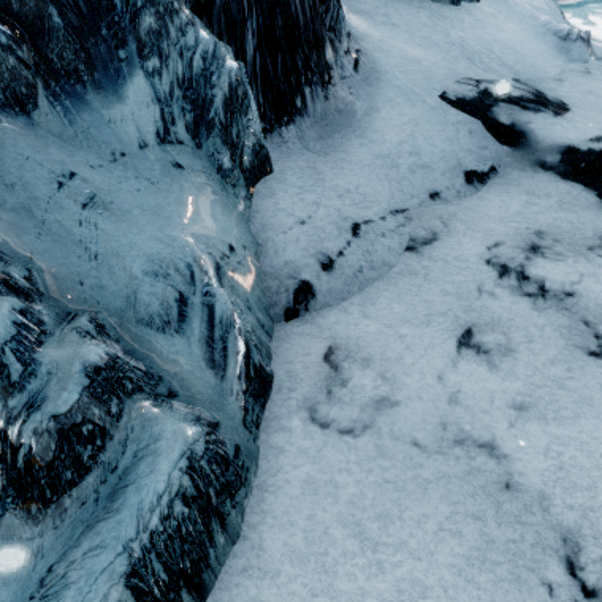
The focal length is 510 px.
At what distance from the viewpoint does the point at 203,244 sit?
4.29 m

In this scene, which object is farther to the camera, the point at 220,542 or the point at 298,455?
the point at 298,455

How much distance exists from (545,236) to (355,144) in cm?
277

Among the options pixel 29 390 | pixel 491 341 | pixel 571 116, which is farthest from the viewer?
pixel 571 116

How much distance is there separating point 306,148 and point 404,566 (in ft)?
15.4

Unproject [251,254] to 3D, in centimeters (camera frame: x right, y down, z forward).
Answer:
(-45, -47, 485)

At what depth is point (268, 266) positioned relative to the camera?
16.3 ft

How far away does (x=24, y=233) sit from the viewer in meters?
3.56

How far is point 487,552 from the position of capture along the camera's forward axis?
346 centimetres

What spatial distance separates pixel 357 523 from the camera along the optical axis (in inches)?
143

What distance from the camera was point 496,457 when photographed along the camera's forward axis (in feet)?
12.7

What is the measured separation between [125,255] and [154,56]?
201 cm

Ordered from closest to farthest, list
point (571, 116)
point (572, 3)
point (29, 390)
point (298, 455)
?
point (29, 390), point (298, 455), point (571, 116), point (572, 3)

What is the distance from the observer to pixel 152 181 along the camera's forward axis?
4360 millimetres

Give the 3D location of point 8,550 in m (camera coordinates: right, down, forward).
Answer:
(-1.43, 1.20, 2.97)

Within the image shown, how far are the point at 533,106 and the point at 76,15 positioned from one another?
22.9ft

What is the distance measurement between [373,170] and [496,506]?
423 cm

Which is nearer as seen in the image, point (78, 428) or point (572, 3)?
point (78, 428)

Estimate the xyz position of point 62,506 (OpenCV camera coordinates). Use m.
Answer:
(-1.21, 1.02, 3.01)

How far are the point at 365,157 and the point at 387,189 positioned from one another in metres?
0.67

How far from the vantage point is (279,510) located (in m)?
3.70

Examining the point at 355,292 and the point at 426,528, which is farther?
the point at 355,292

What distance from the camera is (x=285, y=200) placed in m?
5.38
